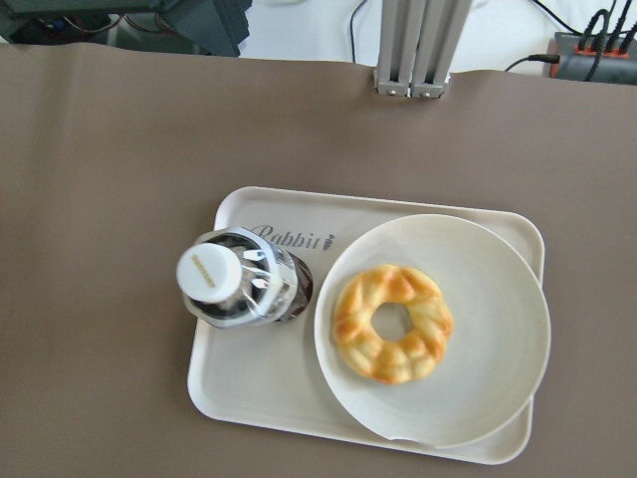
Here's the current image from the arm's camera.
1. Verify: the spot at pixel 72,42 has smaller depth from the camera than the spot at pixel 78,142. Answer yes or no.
no
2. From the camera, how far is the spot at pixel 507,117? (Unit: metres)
From where the picture was taken, the spot at pixel 507,117 is about 0.448 m away.
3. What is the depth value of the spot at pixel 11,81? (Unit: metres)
The distance between the lens and the spot at pixel 11,81 is 0.516 m.
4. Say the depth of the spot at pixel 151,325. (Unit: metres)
Seen from the camera, the spot at pixel 151,325 lies at a depth of 0.454 m.
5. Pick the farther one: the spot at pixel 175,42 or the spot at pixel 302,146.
Between the spot at pixel 175,42 and the spot at pixel 302,146, the one lying at greater depth is the spot at pixel 175,42.
